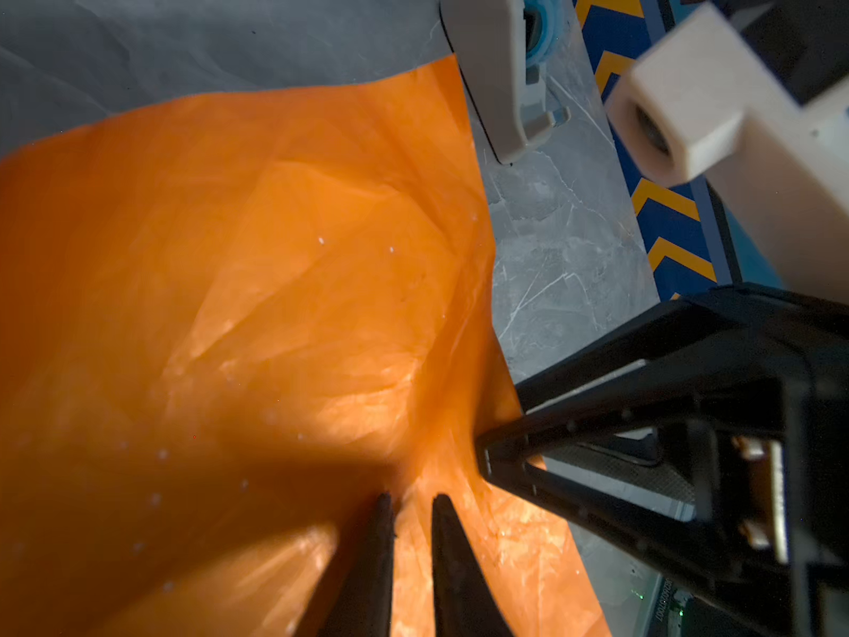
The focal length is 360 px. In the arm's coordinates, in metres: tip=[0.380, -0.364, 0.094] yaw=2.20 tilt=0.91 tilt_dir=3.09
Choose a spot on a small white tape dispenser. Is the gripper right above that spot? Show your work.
Small white tape dispenser: pixel (495, 82)
Going straight down, the gripper lands at: (415, 514)
Error right in the picture: about 0.119 m
Error up in the picture: about 0.230 m
Picture right, in the arm's axes = (cos(yaw), sin(yaw)) = (cos(2.20), sin(2.20)) = (-0.589, 0.808)
Picture up, in the arm's axes = (-sin(yaw), cos(yaw)) = (-0.808, -0.589)
Move = error right * picture right + error up * picture up = 0.119 * (-0.589, 0.808) + 0.230 * (-0.808, -0.589) = (-0.256, -0.039) m
Goal = tip + move = (0.380, -0.364) + (-0.256, -0.039) = (0.124, -0.403) m
Distance to move = sqrt((-0.256)^2 + (-0.039)^2) = 0.259 m
Lined up (within 0.02 m)? 0.259 >= 0.02, so no
